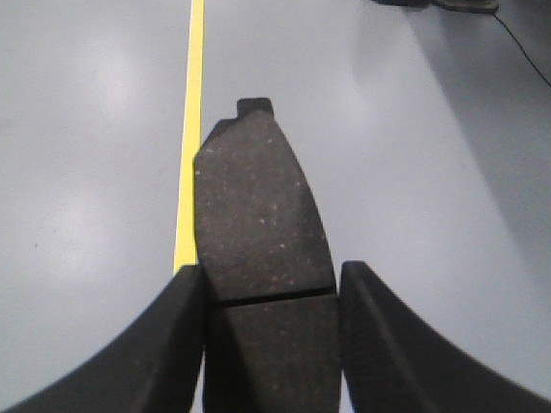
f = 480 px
For this image, determine the depth of the point at (21, 152). Measure in metres. 1.40
distance from camera to the point at (31, 127)? Measure in metres. 1.47
Is the point at (374, 365) nearer the camera than the point at (39, 2), or is it the reverse? point at (374, 365)
how far away is the point at (357, 173) from the camera in this shot
Measure in metres. 1.55
What's the distance to the point at (369, 225) from the camera position? Measure in metres. 1.42
How far apart, point to point, are the point at (369, 225) and the point at (31, 127)? Measure in metres. 1.08
